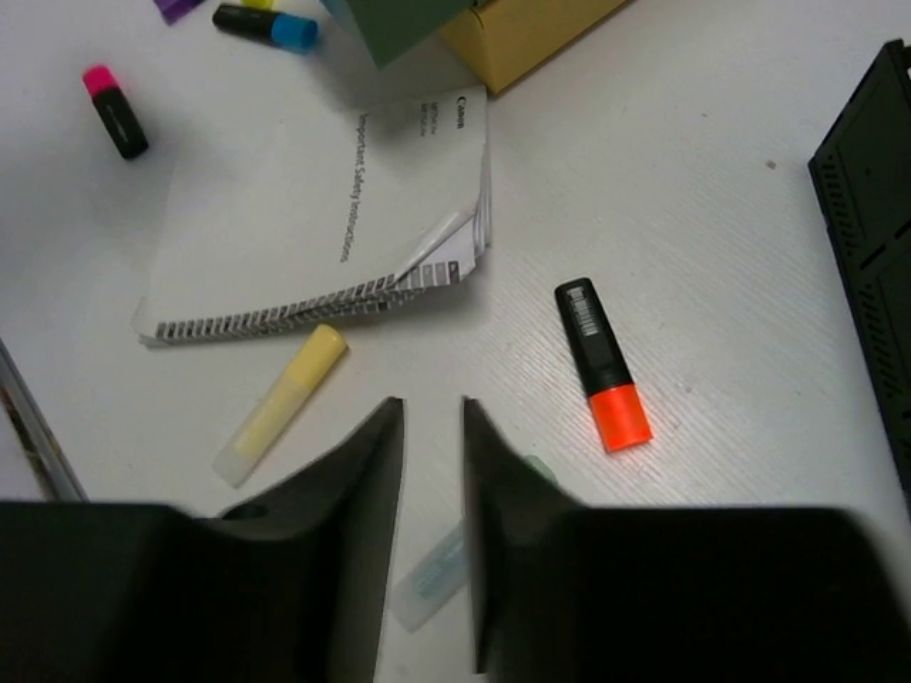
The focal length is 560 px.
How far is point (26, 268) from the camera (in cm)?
45.9
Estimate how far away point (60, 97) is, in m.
0.516
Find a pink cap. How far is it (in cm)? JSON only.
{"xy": [100, 78], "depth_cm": 48.5}
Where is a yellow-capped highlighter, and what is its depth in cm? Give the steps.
Pixel: (323, 347)
Opposite edges: (223, 477), (336, 332)
Size in the image = sqrt((336 - 223)**2 + (477 - 332)**2) = 184 px
True size ~ 11.9 cm
Distance from the camera = focal length * true size / size in the image = 560 * 11.9 / 184 = 36.2 cm
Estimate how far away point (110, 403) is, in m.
0.401
